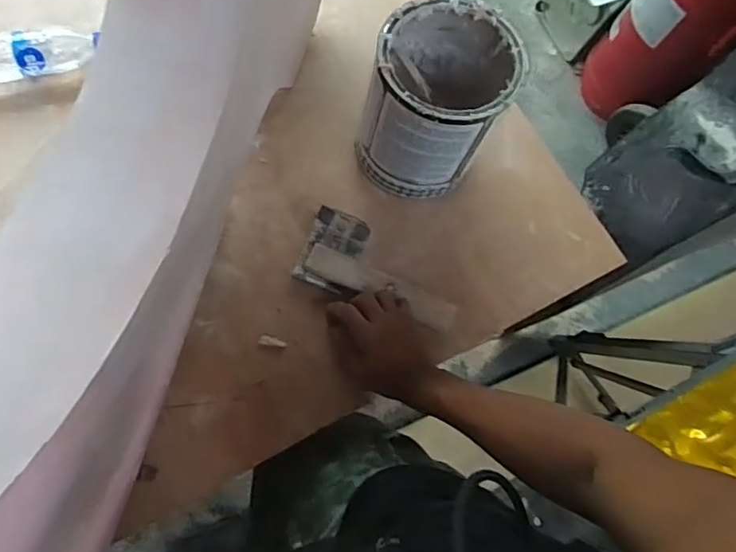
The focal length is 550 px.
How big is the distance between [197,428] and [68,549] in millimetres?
201

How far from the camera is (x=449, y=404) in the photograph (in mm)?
616

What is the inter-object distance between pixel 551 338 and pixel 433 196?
850 millimetres

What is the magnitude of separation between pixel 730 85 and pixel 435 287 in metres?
0.602

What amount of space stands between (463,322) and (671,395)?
0.321 metres

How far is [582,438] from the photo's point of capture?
19.28 inches

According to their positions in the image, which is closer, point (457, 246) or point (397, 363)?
point (397, 363)

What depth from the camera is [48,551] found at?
412mm

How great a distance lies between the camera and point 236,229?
2.349 ft

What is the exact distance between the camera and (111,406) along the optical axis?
1.433ft

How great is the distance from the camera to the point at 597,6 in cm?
154.6

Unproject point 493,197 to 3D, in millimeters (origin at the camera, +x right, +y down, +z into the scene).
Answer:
(171, -111, 786)

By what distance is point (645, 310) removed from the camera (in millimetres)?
1564

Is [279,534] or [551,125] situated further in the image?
[551,125]

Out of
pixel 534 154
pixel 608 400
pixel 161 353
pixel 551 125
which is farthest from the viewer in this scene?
pixel 551 125

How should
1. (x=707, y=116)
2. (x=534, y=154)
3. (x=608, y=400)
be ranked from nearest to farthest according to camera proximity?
(x=534, y=154) < (x=707, y=116) < (x=608, y=400)

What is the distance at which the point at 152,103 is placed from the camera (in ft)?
1.526

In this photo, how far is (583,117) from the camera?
5.670 ft

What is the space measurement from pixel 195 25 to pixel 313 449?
508 mm

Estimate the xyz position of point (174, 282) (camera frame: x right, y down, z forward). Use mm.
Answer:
(-178, 6, 493)

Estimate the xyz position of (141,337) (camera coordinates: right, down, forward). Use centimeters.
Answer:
(-19.1, 5.1, 45.2)

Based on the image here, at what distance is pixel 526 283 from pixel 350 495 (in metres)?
0.344

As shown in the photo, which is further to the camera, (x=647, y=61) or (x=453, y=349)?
(x=647, y=61)
